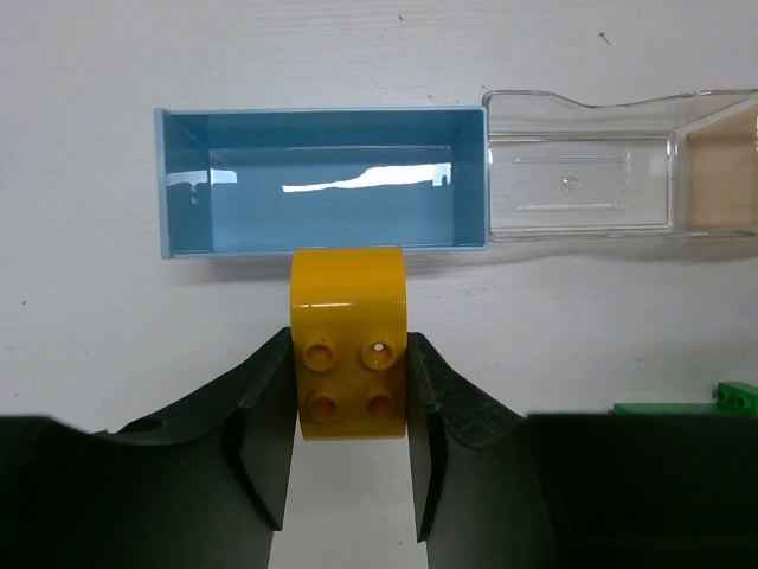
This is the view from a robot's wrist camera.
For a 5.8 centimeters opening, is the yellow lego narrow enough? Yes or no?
Yes.
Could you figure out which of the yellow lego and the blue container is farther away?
The blue container.
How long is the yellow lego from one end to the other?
5.5 centimeters.
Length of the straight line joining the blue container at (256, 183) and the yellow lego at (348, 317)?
20.5 centimeters.
